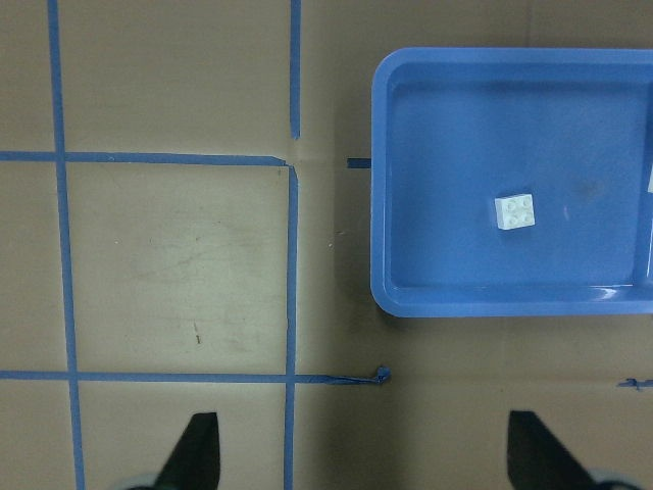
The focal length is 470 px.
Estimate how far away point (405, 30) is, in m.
0.477
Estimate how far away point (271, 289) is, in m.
0.517
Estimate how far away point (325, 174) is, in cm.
49.9
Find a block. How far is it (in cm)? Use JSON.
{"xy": [515, 213], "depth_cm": 48.7}
